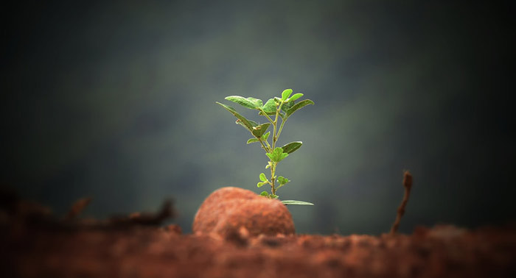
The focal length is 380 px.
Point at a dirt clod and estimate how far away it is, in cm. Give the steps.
Position in the image: (242, 214)
Opposite edges: (197, 212), (291, 217)
Apparent span = sqrt((291 - 197)**2 + (217 - 212)**2) = 94 px
True span ~ 6.2 cm
Distance = focal length * true span / apparent span = 380 * 6.2 / 94 = 25.1 cm
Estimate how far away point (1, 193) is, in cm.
16.3
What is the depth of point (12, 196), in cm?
16.3
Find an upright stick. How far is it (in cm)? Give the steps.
Position in the image: (404, 201)
Opposite edges: (393, 234), (410, 173)
Apparent span = sqrt((410 - 393)**2 + (234 - 173)**2) = 63 px
True span ~ 3.9 cm
Distance = focal length * true span / apparent span = 380 * 3.9 / 63 = 23.5 cm
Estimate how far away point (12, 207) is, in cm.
16.2
